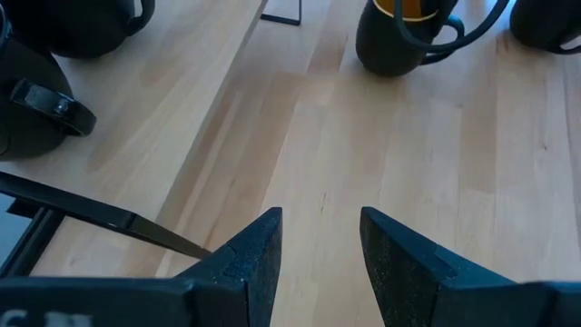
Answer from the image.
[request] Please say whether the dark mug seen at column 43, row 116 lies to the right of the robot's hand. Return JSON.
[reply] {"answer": false}
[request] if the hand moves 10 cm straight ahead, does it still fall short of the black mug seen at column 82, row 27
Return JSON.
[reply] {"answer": true}
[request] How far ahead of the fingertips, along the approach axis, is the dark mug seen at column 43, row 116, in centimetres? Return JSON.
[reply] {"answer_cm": 10.7}
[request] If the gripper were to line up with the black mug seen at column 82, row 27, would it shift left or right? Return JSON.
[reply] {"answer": "left"}
